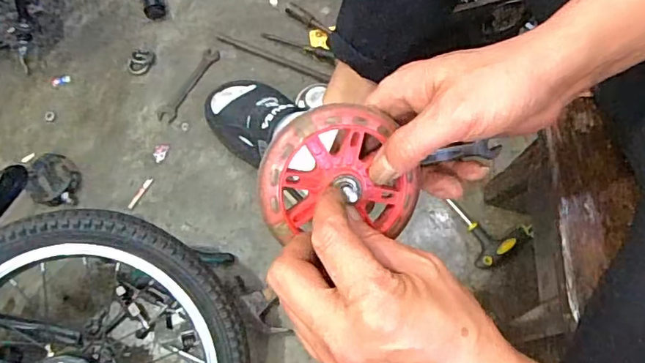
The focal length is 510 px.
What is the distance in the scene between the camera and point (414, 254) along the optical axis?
28.8 cm

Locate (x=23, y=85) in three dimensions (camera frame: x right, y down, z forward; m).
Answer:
(-0.488, -0.157, 0.831)

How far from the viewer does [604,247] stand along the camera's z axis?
417 millimetres

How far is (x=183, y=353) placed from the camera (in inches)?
26.33

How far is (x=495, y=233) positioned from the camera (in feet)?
2.29

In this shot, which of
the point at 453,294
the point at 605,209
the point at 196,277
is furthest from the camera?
the point at 196,277

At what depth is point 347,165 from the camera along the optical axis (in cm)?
32.3

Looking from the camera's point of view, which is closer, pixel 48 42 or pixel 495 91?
pixel 495 91

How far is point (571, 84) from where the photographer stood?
0.997 feet

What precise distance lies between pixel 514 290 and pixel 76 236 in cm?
54.7

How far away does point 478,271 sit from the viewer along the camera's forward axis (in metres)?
0.69

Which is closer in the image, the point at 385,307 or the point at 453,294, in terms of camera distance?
the point at 385,307

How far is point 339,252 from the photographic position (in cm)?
25.8

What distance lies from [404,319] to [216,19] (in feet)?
2.40

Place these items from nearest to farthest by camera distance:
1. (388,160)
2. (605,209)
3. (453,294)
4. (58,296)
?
(453,294)
(388,160)
(605,209)
(58,296)

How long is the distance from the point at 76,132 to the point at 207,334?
423 millimetres

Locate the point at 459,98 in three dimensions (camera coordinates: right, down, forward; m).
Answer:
(0.077, -0.047, 0.286)

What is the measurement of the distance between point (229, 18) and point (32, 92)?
13.50 inches

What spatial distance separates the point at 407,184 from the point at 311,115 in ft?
0.26

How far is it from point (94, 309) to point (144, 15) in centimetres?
48.4

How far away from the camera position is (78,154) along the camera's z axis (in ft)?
2.59

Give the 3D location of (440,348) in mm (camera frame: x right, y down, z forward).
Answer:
(59, 84, 255)

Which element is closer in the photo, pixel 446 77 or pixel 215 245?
pixel 446 77
